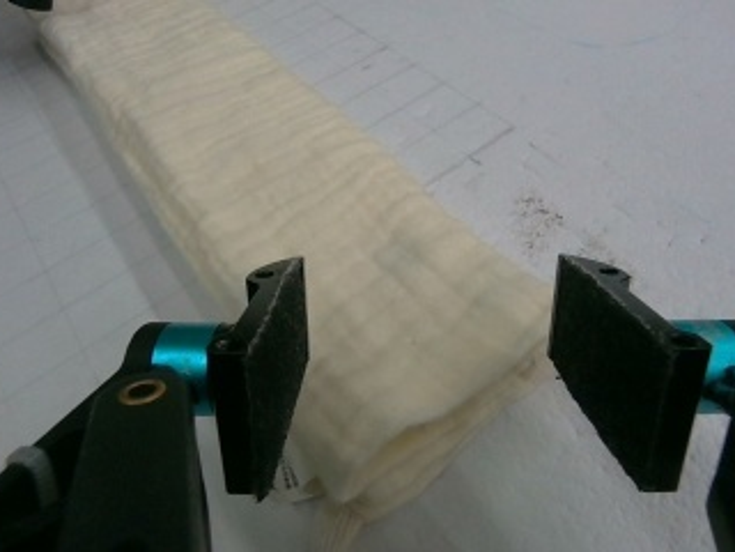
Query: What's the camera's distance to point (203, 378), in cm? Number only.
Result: 7.3
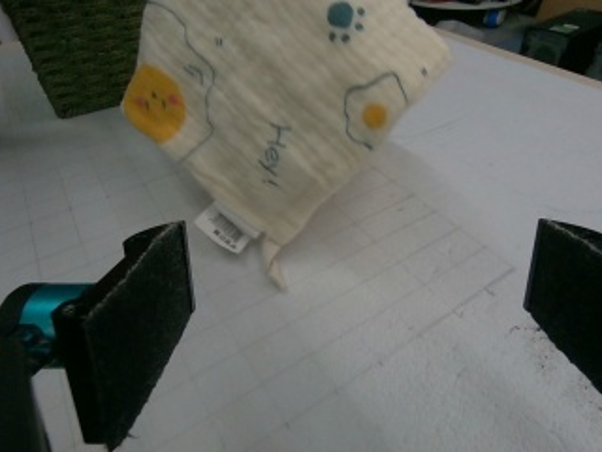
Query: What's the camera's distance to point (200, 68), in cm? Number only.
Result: 21.0
